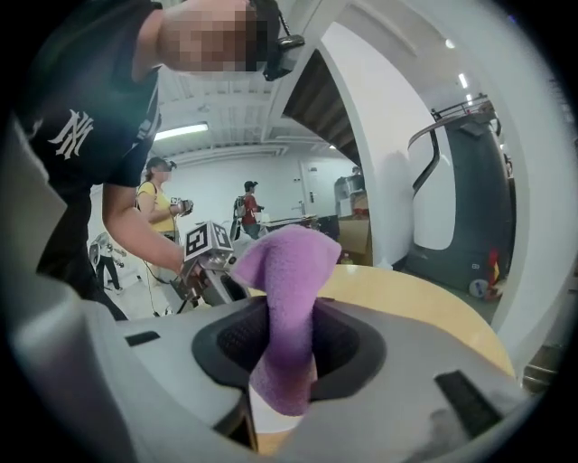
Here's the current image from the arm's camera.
At what distance from the camera does the cloth @ <290, 307> appear?
a. 1.9 centimeters b. 4.0 centimeters c. 8.6 centimeters
c
At what distance from the camera does the surface at <310, 127> appear?
a. 105.2 centimeters b. 171.9 centimeters c. 458.8 centimeters d. 280.8 centimeters
b
At what distance from the camera does the surface at <325, 296> appear?
a. 26.3 centimeters b. 43.5 centimeters
a
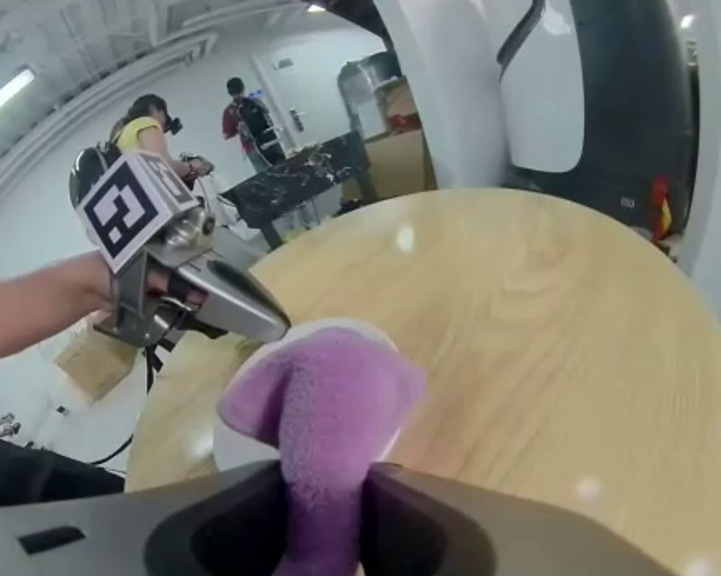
At what distance from the camera does the plate @ <231, 441> appear?
a. 2.6 centimeters b. 14.4 centimeters c. 8.2 centimeters d. 4.7 centimeters
b
At what distance from the camera does the cloth @ <317, 414> appear?
a. 2.3 centimeters b. 16.7 centimeters c. 4.5 centimeters d. 8.7 centimeters
d
At what distance from the camera does the surface at <157, 328> appear?
a. 17.2 centimeters b. 35.1 centimeters
a
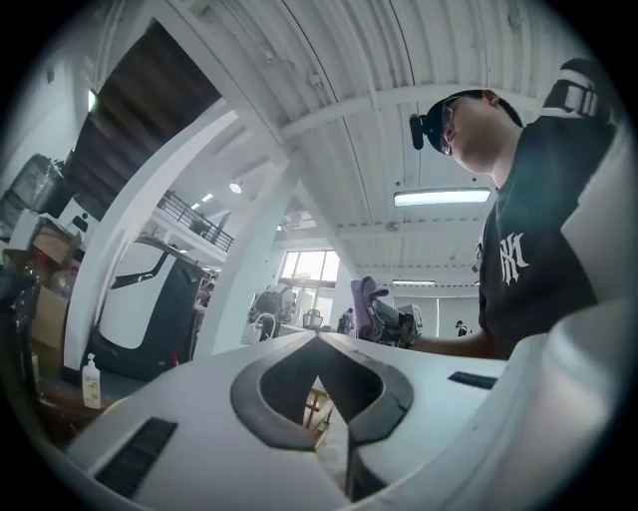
At what distance from the camera does the surface at <306, 142> appear?
a. 138.8 centimeters b. 236.0 centimeters c. 681.9 centimeters d. 401.2 centimeters
a
At what distance from the camera does the cloth @ <366, 304> appear?
a. 13.5 centimeters b. 27.2 centimeters
b
At what distance from the camera does the surface at <395, 152> appear?
a. 70.7 centimeters b. 225.4 centimeters c. 126.2 centimeters
c
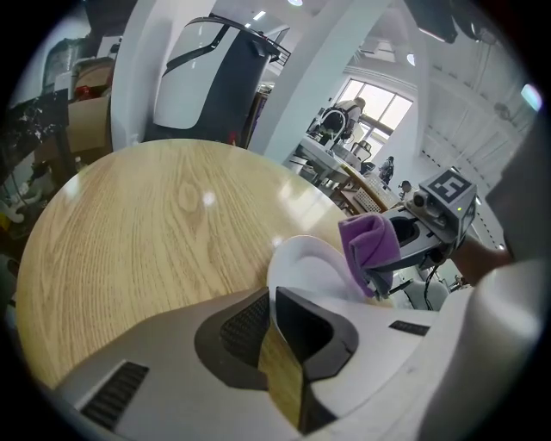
At what distance from the camera does the plate @ <314, 268> appear?
a. 32.6 centimeters b. 15.6 centimeters
b
At what distance from the camera does the cloth @ <370, 245> appear?
a. 7.8 centimeters b. 12.8 centimeters c. 21.1 centimeters
b
At what distance from the camera does the surface at <360, 268> appear?
a. 1.3 centimeters b. 6.3 centimeters c. 13.7 centimeters d. 2.9 centimeters
c
